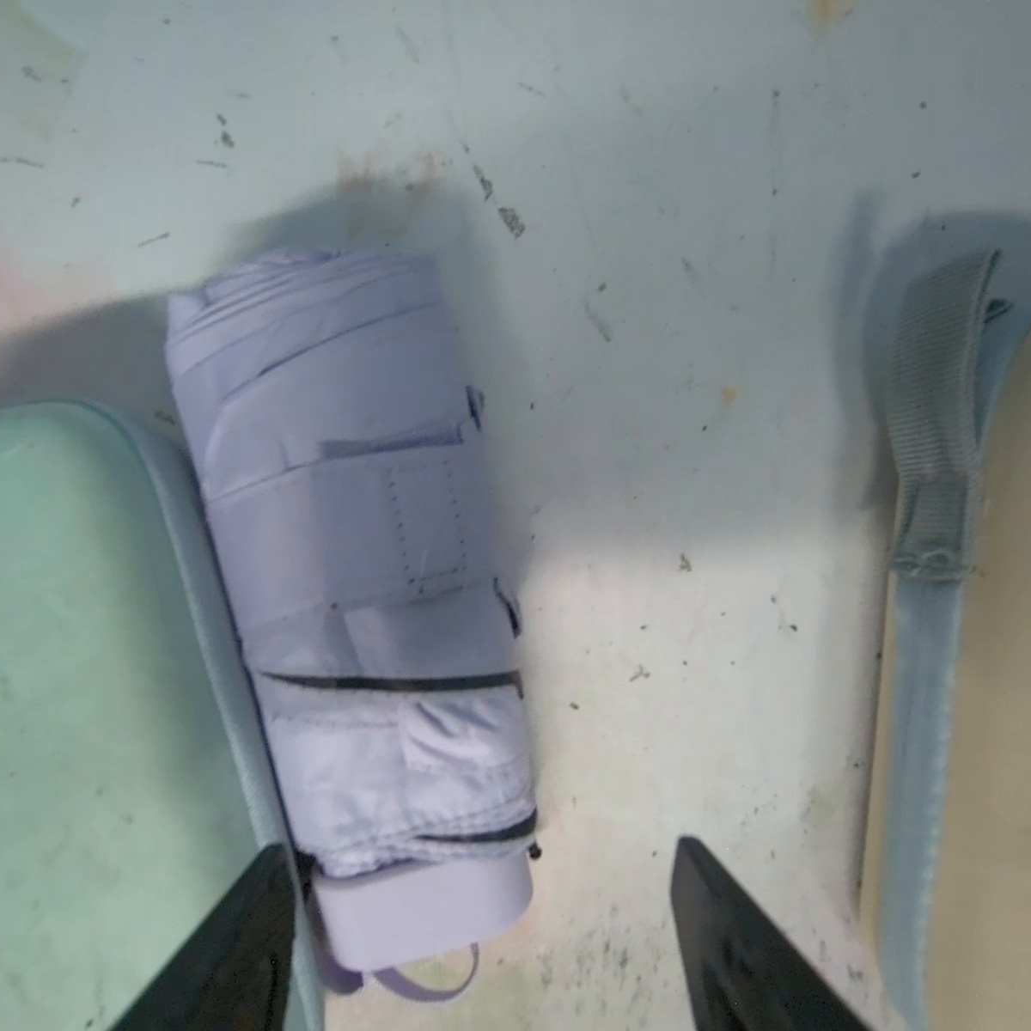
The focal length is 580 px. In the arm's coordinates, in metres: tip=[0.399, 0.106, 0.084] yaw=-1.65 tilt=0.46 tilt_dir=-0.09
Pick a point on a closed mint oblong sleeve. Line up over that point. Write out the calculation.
Closed mint oblong sleeve: pixel (9, 625)
Going straight down, the gripper lands at: (471, 770)
Gap right in the picture ≈ -0.095 m
Gap up in the picture ≈ 0.033 m
Picture right, in the arm's axes = (cos(yaw), sin(yaw)) = (cos(-1.65), sin(-1.65)) = (-0.079, -0.997)
Picture up, in the arm's axes = (-sin(yaw), cos(yaw)) = (0.997, -0.079)
Move = gap right × picture right + gap up × picture up = -0.095 × (-0.079, -0.997) + 0.033 × (0.997, -0.079) = (0.040, 0.092) m
Goal = tip + move = (0.399, 0.106) + (0.040, 0.092) = (0.439, 0.198) m
Length of the move = √(0.040² + 0.092²) = 0.100 m
Lined up before moving (within 0.02 m)? 0.100 ≥ 0.02, so no
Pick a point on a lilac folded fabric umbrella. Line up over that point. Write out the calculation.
Lilac folded fabric umbrella: pixel (350, 534)
Going straight down, the gripper lands at: (471, 770)
Gap right in the picture ≈ -0.027 m
Gap up in the picture ≈ 0.051 m
Picture right, in the arm's axes = (cos(yaw), sin(yaw)) = (cos(-1.65), sin(-1.65)) = (-0.079, -0.997)
Picture up, in the arm's axes = (-sin(yaw), cos(yaw)) = (0.997, -0.079)
Move = gap right × picture right + gap up × picture up = -0.027 × (-0.079, -0.997) + 0.051 × (0.997, -0.079) = (0.053, 0.023) m
Goal = tip + move = (0.399, 0.106) + (0.053, 0.023) = (0.452, 0.129) m
Length of the move = √(0.053² + 0.023²) = 0.058 m
Lined up before moving (within 0.02 m)? 0.058 ≥ 0.02, so no
